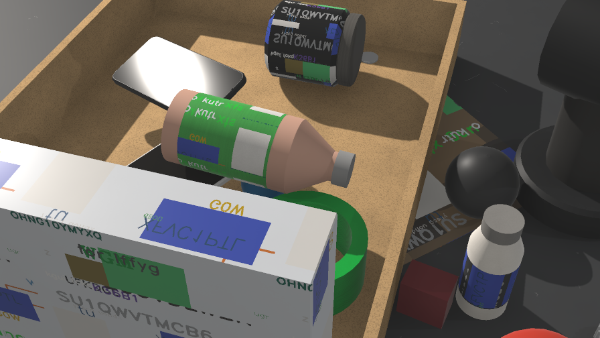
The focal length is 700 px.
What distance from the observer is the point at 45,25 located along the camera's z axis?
2.970ft

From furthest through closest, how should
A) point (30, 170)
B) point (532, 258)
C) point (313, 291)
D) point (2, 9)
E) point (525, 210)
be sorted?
point (2, 9), point (525, 210), point (532, 258), point (30, 170), point (313, 291)

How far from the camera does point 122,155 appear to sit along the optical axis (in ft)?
2.355

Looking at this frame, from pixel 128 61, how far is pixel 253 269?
459mm

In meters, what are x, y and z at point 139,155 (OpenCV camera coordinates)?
(-0.165, -0.014, 0.718)

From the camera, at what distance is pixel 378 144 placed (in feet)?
2.392

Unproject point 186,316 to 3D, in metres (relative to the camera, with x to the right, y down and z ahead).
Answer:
(-0.064, 0.083, 0.396)

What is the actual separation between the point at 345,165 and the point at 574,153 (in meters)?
0.206

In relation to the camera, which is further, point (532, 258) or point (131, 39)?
point (131, 39)

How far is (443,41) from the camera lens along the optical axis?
833 mm

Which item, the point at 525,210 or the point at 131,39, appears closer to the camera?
the point at 525,210

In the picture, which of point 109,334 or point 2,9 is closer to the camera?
point 109,334

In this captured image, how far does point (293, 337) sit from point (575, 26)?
1.133ft

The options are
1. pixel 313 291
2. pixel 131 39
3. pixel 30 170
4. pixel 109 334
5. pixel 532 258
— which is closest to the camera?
pixel 313 291

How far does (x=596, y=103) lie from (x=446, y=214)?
16.7 centimetres

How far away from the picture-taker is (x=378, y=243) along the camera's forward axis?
24.85 inches

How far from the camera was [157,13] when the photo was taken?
0.920 m

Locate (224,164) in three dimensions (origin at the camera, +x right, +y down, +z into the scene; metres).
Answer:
(-0.063, -0.004, 0.589)

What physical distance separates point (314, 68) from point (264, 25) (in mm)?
169

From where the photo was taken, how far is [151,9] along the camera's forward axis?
2.959ft

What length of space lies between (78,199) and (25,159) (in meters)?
0.050

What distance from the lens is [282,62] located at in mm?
764

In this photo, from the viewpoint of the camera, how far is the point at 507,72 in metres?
0.826
